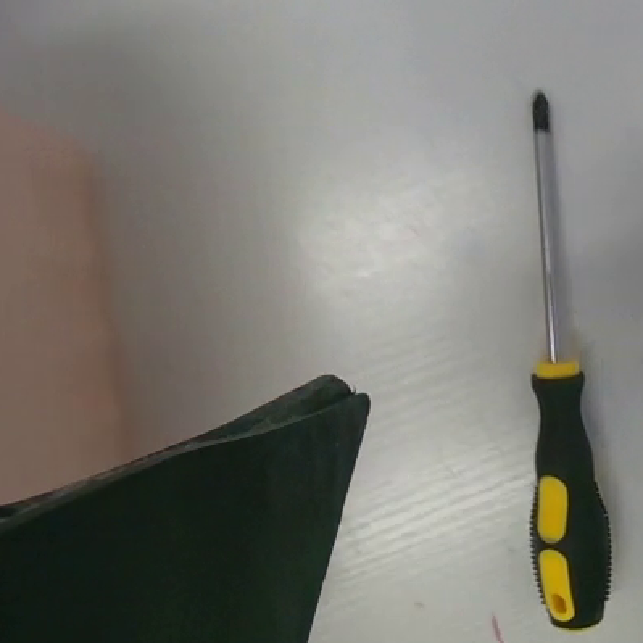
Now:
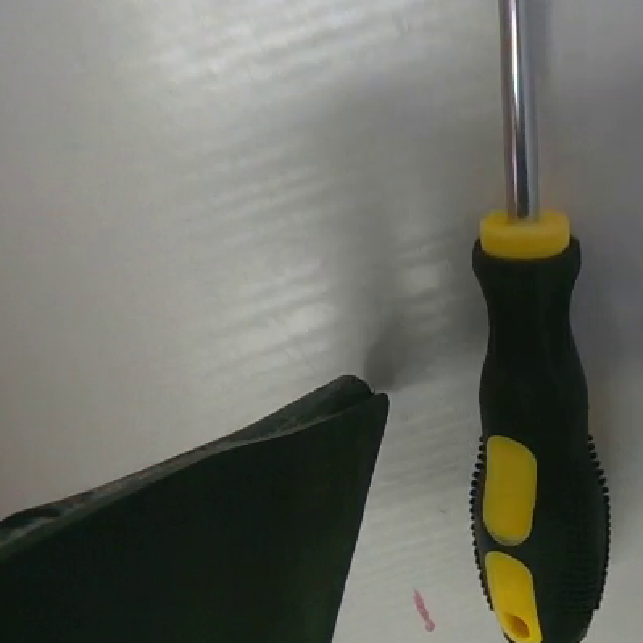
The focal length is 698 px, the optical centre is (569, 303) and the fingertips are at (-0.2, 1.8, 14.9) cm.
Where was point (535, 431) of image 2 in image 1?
[565, 470]
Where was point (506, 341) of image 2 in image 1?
[547, 422]
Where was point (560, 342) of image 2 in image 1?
[577, 421]
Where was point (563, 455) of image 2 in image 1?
[582, 483]
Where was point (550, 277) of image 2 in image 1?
[571, 385]
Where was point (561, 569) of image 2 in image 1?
[584, 567]
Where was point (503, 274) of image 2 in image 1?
[545, 384]
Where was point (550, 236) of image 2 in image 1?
[570, 367]
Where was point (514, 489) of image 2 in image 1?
[555, 507]
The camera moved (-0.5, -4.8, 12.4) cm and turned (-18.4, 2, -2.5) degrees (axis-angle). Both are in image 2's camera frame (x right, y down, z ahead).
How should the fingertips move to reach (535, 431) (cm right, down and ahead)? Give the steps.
Match in image 1: (565, 470)
Lens distortion: small
With the camera's turn undone = (565, 470) rotated by (18.4, -2, 2.5) degrees = (539, 242)
Parallax in y = 242 - 431 = -189 px
Pixels from centre = 242 - 303 = -61 px
Depth = (focal length · move down - pixels from centre · move ahead) / parallax = (698 · (-4.8) - (-61) · 12.4) / (-189) = (-3350.4 - (-756.4)) / (-189) = -2594 / (-189) = 13.7 cm
Right of the camera = (x - centre x) · depth / focal length = (535 - 569) · 13.7 / 698 = -0.7 cm
Down from the camera = (y - centre y) · depth / focal length = (431 - 303) · 13.7 / 698 = 2.5 cm
Offset = (right, down, depth) - fingertips = (-0.7, 2.5, 13.7) - (-0.2, 1.8, 14.9) = (-0.5, 0.7, -1.2) cm
Would the fingertips close on that exact spot? yes
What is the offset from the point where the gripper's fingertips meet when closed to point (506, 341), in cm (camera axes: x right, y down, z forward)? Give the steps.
Match in image 1: (547, 422)
Lens distortion: small
With the camera's turn undone = (547, 422) rotated by (18.4, -2, 2.5) degrees = (522, 194)
Parallax in y = 194 - 341 = -147 px
Pixels from centre = 194 - 303 = -109 px
Depth = (focal length · move down - pixels from centre · move ahead) / parallax = (698 · (-4.8) - (-109) · 12.4) / (-147) = (-3350.4 - (-1351.6)) / (-147) = -1998.8 / (-147) = 13.6 cm
Right of the camera = (x - centre x) · depth / focal length = (506 - 569) · 13.6 / 698 = -1.2 cm
Down from the camera = (y - centre y) · depth / focal length = (341 - 303) · 13.6 / 698 = 0.7 cm
Offset = (right, down, depth) - fingertips = (-1.2, 0.7, 13.6) - (-0.2, 1.8, 14.9) = (-1.0, -1.1, -1.3) cm
Would the fingertips close on that exact spot? maybe
